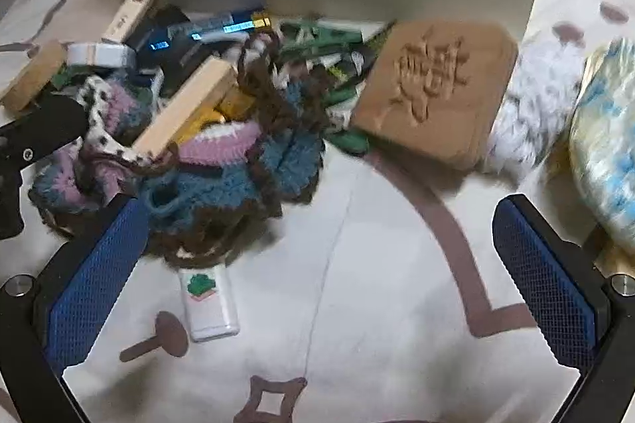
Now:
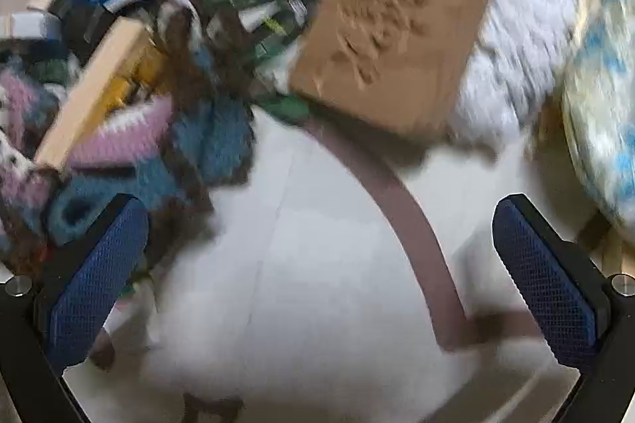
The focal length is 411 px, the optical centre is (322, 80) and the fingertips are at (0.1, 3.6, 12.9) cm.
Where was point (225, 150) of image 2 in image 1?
[297, 170]
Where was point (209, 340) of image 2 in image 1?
[278, 327]
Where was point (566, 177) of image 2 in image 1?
[572, 197]
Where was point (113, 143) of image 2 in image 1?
[208, 148]
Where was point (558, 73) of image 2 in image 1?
[568, 117]
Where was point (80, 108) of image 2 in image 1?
[174, 120]
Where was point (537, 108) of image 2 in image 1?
[550, 144]
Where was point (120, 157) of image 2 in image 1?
[212, 160]
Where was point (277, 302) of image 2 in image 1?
[339, 297]
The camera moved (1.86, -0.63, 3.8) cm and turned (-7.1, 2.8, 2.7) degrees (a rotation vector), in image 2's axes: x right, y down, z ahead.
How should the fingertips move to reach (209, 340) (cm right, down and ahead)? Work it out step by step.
Match in image 1: (278, 327)
Lens distortion: too large to triangulate
Depth by eye ≈ 12.0 cm
Right of the camera ≈ -4.0 cm
Down from the camera ≈ 9.2 cm
Offset = (right, down, depth) - fingertips = (-4.0, 9.2, 12.0) - (0.1, 3.6, 12.9) = (-4.1, 5.6, -0.9) cm
Is that point where the fingertips would close? no
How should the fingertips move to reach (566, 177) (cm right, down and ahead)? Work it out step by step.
Match in image 1: (572, 197)
Lens distortion: too large to triangulate
Depth by eye ≈ 13.4 cm
Right of the camera ≈ 9.3 cm
Down from the camera ≈ 3.7 cm
Offset = (right, down, depth) - fingertips = (9.3, 3.7, 13.4) - (0.1, 3.6, 12.9) = (9.2, 0.1, 0.5) cm
Is that point where the fingertips would close? no
